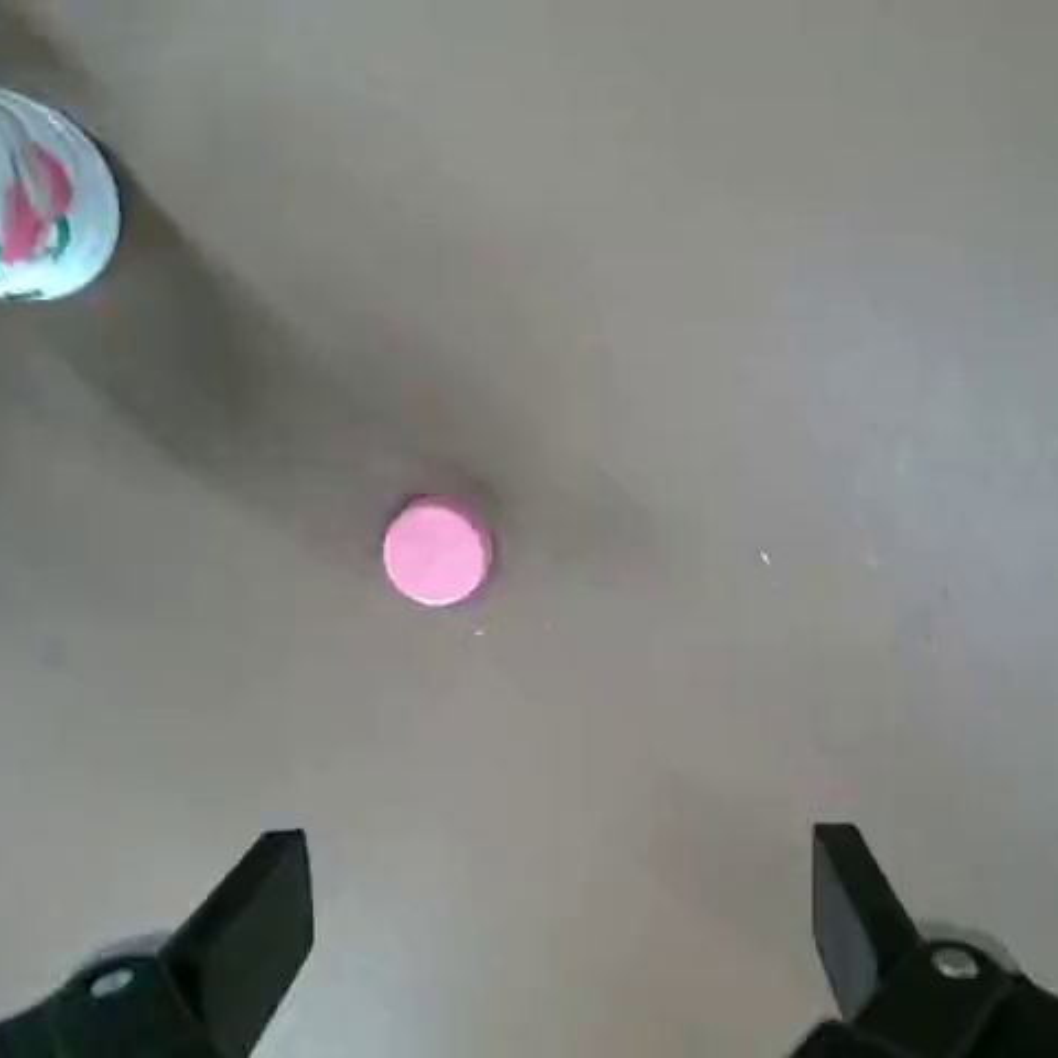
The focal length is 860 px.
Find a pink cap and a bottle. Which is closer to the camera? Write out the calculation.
Pink cap: at (439, 549), depth ≈ 32.1 cm
Bottle: at (12, 192), depth ≈ 24.9 cm
Comparison: 24.9 < 32.1
Closer to the camera: bottle
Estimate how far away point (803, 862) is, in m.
0.364
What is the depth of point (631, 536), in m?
0.329
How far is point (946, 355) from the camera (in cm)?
31.0
